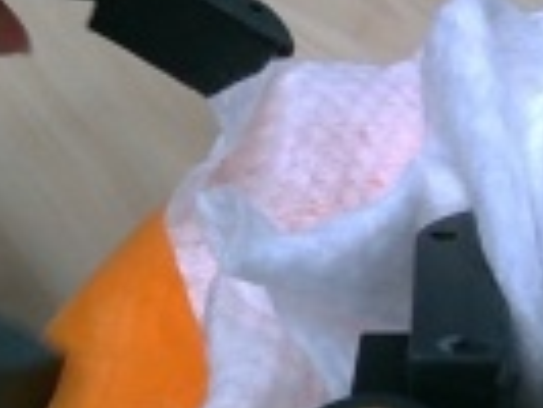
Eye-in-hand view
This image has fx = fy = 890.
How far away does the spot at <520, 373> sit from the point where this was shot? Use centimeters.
I'd say 8.3 cm.
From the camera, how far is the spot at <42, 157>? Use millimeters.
Roughly 293 mm from the viewpoint.
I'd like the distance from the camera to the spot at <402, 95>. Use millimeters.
I'd say 130 mm.
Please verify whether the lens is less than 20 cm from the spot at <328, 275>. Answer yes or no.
yes
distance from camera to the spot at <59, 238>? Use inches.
10.5 in.
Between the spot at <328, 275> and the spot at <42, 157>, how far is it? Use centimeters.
I get 20.6 cm.
